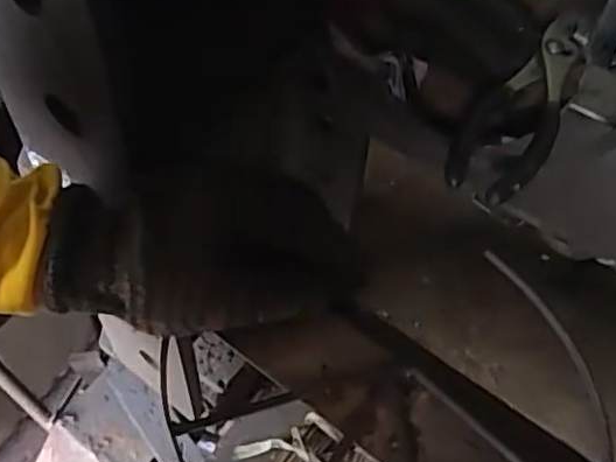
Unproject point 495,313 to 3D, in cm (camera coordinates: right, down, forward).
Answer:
(43.2, 18.3, 165.7)

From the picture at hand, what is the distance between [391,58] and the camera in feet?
1.520

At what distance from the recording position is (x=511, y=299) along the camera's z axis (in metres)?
1.646

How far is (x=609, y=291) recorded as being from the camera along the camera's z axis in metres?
1.468

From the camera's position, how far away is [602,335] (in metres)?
1.486

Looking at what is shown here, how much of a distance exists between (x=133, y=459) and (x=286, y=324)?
781 mm

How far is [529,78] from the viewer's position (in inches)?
19.04

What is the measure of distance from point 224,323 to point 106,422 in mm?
808

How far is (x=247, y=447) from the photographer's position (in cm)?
90.8

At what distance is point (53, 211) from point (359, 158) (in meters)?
0.461

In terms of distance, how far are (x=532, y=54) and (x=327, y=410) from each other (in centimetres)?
29.9

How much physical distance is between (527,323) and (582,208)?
111.4 cm

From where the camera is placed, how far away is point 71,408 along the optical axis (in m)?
1.085

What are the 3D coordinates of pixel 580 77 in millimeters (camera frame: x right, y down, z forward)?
(195, -111, 491)

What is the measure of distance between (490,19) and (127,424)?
825 millimetres

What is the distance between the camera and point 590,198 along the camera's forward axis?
57.6cm

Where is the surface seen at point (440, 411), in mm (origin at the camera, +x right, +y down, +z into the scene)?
(66, 89, 367)

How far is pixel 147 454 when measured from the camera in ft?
3.474
